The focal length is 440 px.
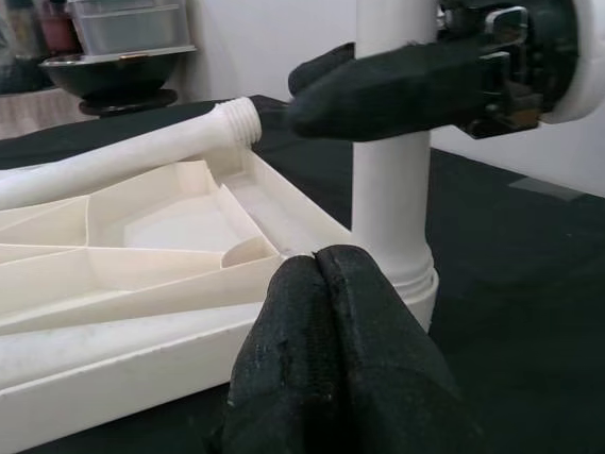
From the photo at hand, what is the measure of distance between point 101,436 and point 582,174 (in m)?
0.451

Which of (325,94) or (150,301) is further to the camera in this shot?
(150,301)

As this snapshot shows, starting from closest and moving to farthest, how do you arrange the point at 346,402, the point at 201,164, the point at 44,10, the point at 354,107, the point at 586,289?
1. the point at 346,402
2. the point at 354,107
3. the point at 586,289
4. the point at 201,164
5. the point at 44,10

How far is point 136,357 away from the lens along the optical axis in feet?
0.578

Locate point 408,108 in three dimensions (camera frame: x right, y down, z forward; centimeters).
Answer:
(3.5, -4.0, 14.4)

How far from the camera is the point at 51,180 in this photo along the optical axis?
341mm

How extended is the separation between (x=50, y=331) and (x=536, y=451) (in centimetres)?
21.4

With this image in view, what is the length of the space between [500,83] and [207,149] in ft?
0.927

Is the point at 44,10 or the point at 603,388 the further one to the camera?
the point at 44,10

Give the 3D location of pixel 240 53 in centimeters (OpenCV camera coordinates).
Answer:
(-13.2, -36.7, 89.5)

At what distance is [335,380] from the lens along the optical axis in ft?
0.202

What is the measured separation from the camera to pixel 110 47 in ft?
3.109

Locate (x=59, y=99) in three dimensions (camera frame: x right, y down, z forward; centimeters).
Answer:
(-70.1, -36.6, 119.2)

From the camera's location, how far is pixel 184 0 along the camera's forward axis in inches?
39.24

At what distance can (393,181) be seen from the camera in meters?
0.187

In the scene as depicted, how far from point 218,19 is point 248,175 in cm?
68.7

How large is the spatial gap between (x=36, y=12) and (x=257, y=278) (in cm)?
133.4

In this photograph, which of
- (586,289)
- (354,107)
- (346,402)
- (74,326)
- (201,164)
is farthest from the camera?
(201,164)

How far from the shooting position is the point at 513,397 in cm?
19.9

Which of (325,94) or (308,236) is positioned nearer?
(325,94)

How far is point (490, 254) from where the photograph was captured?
31.4 cm

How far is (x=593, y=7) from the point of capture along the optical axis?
13.7 centimetres

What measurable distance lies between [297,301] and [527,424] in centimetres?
16.8
